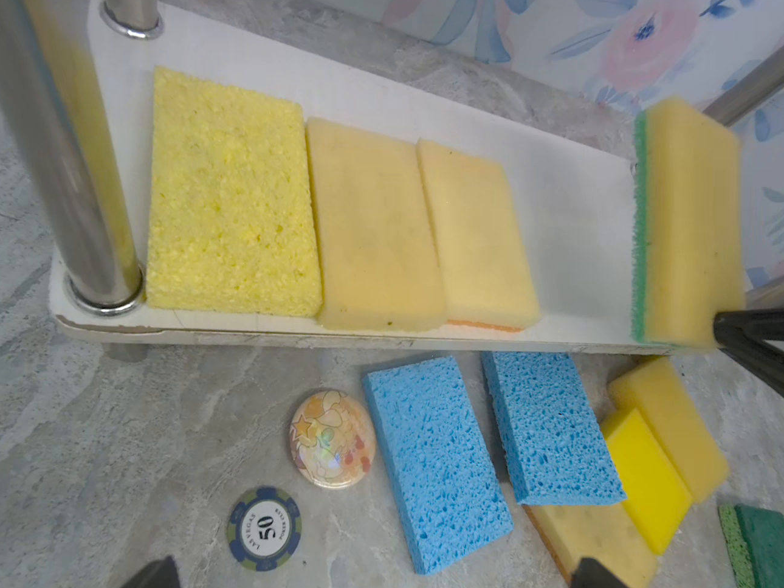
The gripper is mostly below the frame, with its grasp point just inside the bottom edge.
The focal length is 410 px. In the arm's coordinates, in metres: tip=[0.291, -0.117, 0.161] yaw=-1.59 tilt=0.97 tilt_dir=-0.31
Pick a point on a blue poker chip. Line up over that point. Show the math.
Blue poker chip: at (264, 528)
Spot straight below the gripper: (261, 570)
Offset right in the picture ≈ 0.000 m
Offset up in the picture ≈ 0.019 m
Picture right, in the arm's axes = (cos(yaw), sin(yaw)) = (cos(-1.59), sin(-1.59)) = (-0.019, -1.000)
Picture up, in the arm's axes = (-sin(yaw), cos(yaw)) = (1.000, -0.019)
Move = offset right * picture right + offset up * picture up = 0.000 * (-0.019, -1.000) + 0.019 * (1.000, -0.019) = (0.019, 0.000) m
New position = tip + move = (0.291, -0.117) + (0.019, 0.000) = (0.310, -0.117) m
Distance to move = sqrt(0.019^2 + 0.000^2) = 0.019 m
Lined up to begin with (within 0.02 m)? 0.019 < 0.02, so yes
